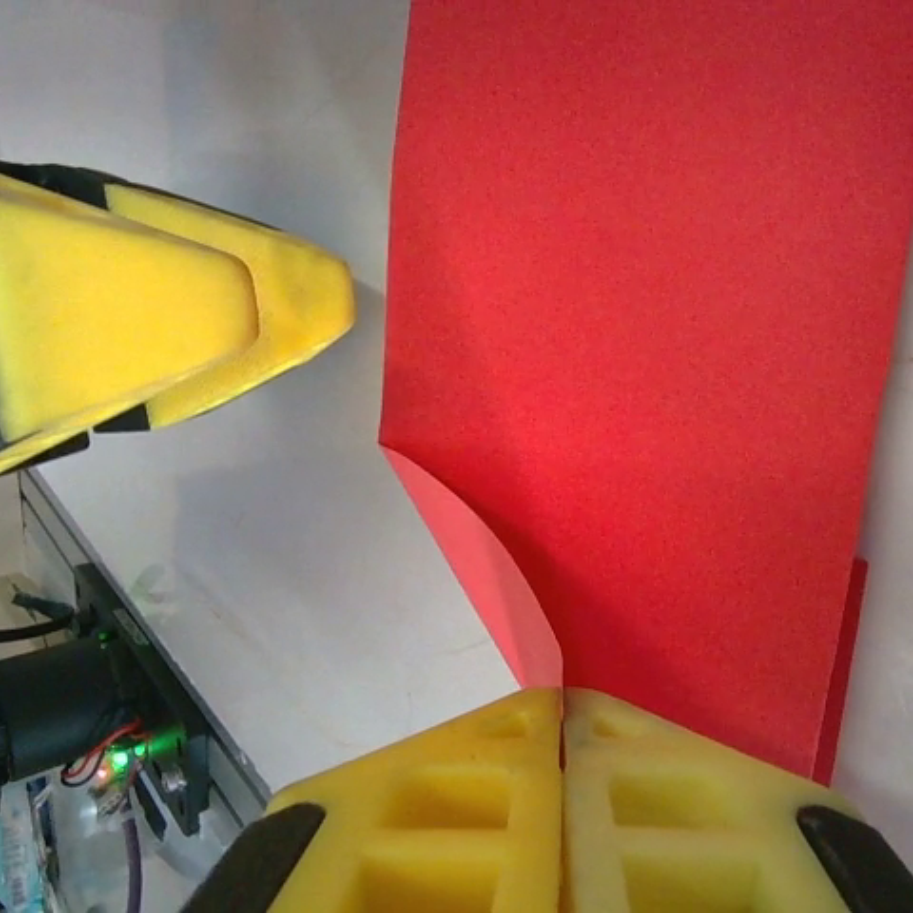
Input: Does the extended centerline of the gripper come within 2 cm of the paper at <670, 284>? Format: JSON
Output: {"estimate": false}
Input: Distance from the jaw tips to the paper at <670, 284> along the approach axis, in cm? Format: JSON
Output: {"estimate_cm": 5.6}
